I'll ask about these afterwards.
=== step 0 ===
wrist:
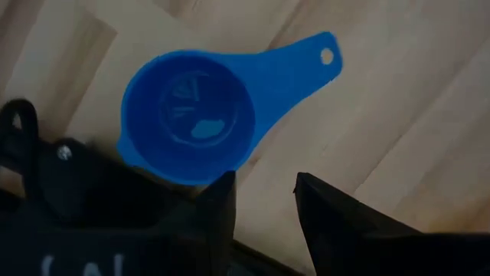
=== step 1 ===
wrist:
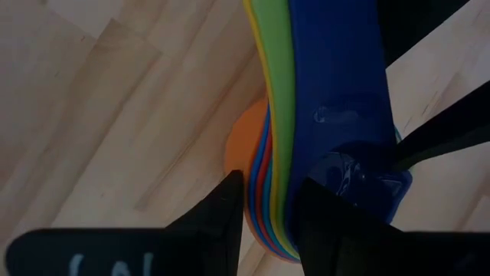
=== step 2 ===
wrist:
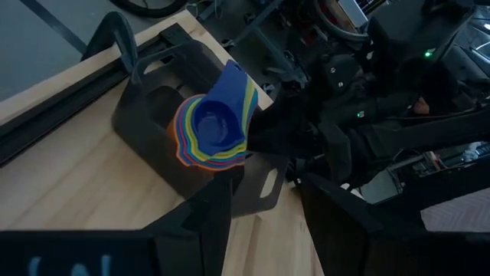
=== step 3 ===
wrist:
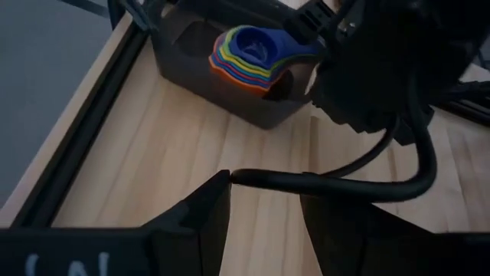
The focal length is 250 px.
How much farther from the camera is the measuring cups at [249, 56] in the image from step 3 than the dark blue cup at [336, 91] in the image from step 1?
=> 0.180 meters
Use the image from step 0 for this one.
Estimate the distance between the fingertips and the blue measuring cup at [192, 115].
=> 0.104 meters
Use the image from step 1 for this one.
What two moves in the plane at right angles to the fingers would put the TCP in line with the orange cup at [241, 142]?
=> left 0.013 meters, up 0.013 meters
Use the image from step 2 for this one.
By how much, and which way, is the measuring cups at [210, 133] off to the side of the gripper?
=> left 0.048 meters
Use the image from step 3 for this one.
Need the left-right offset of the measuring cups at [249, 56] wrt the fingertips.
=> left 0.008 meters
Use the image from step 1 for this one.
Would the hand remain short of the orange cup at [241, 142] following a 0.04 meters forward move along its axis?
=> no
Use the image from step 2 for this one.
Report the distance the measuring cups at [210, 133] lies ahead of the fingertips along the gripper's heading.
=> 0.145 meters
